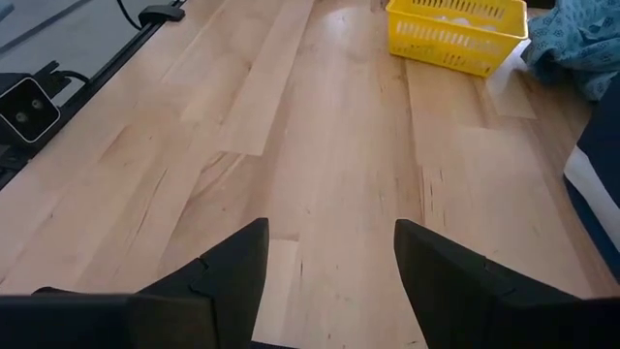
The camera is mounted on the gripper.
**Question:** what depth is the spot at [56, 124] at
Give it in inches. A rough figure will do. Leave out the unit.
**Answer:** 11

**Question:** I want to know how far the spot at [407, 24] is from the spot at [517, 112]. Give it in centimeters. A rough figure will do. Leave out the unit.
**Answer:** 16

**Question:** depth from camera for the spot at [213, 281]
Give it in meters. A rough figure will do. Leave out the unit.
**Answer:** 0.06

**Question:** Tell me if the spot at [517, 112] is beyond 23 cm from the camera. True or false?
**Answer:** true

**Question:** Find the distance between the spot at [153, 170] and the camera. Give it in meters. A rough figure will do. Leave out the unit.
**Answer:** 0.26

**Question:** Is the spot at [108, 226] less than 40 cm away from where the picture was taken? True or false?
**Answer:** true

